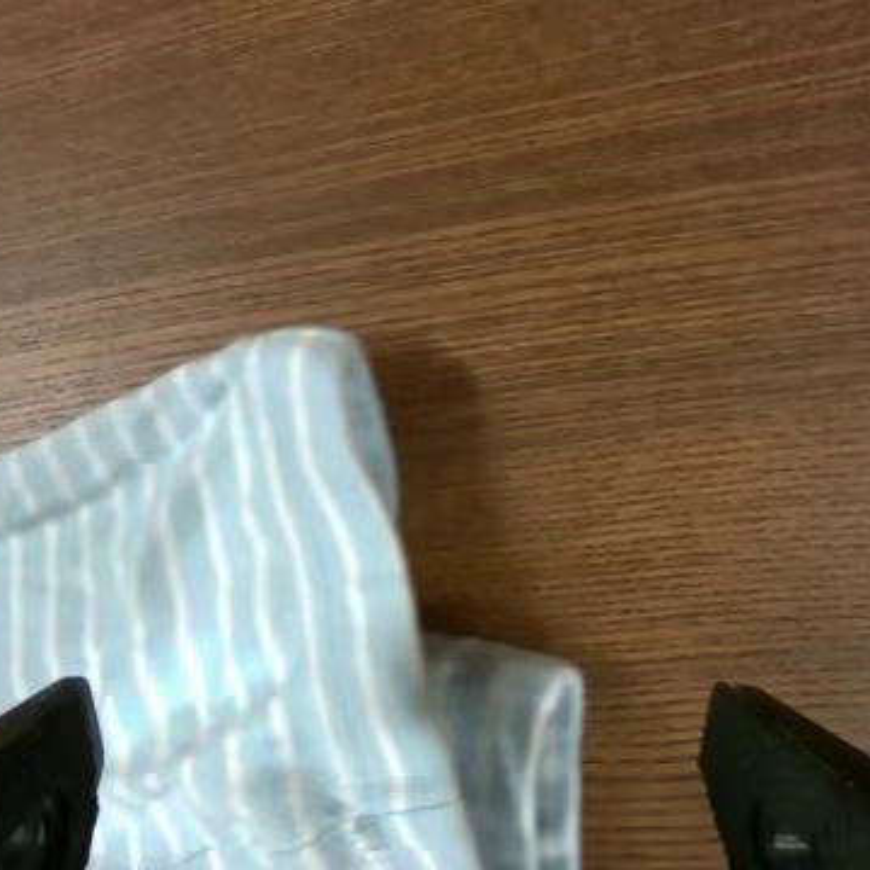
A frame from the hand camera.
**So if I just push forward from here, do I pass within 0.04m of the striped fabric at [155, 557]?**
nope

**Tell me whether the jaws would still fall short of the striped fabric once pushed 0.1m along their axis.**
nope

